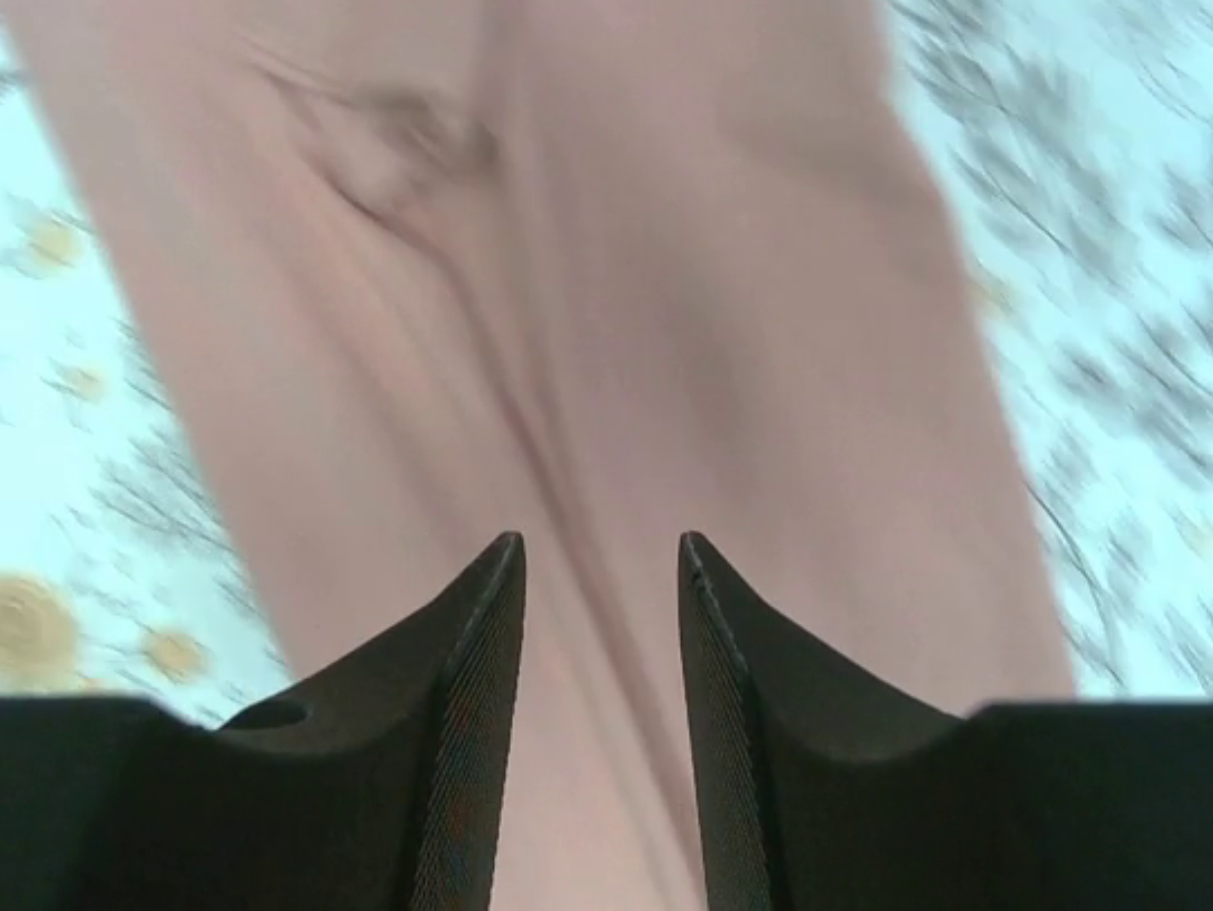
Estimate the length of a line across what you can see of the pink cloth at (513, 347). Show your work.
True span ≈ 22.8 cm
Edge pixels: (208, 481), (924, 169)
Span in pixels = √((924 - 208)² + (481 - 169)²) = 781 px
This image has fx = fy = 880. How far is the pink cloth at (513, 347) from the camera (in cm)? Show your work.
Distance = focal length · true span / span in pixels = 880 · 22.8 / 781 = 25.7 cm
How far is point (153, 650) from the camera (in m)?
0.28
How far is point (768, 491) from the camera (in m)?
0.26
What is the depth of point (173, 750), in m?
0.04
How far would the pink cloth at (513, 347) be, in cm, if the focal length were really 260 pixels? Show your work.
Distance = focal length · true span / span in pixels = 260 · 22.8 / 781 = 7.6 cm
